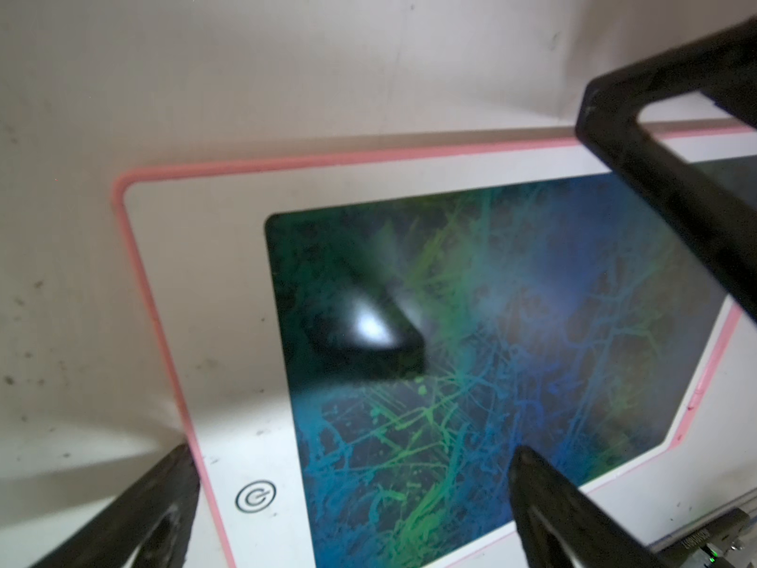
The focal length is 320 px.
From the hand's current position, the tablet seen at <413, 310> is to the right.
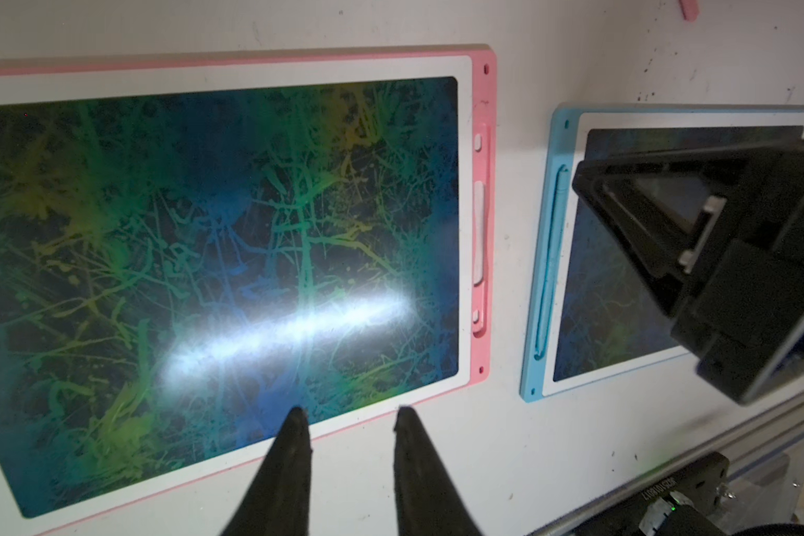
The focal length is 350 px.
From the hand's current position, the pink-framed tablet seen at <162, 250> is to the left.
